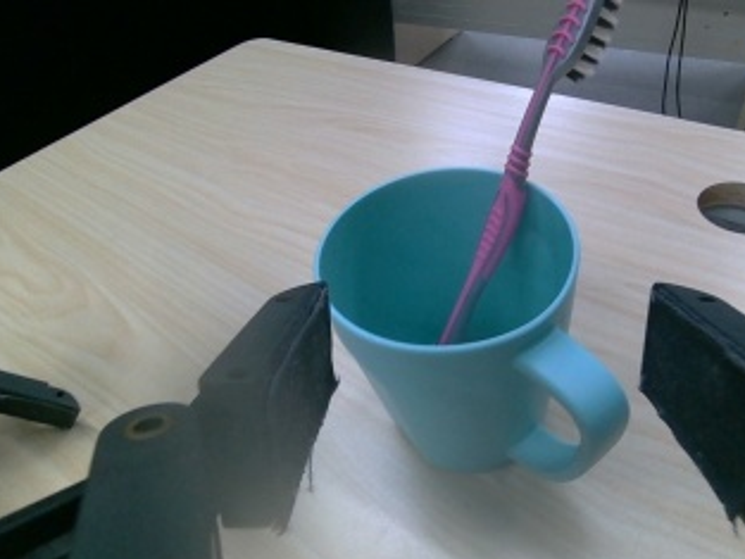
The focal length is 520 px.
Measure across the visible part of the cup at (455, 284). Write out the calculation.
True size ~ 12.2 cm
Edges: (422, 171), (508, 463)
Apparent size = sqrt((508 - 422)**2 + (463 - 171)**2) = 304 px
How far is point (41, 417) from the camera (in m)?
0.250
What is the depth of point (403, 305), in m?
0.230
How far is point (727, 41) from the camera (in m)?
1.236
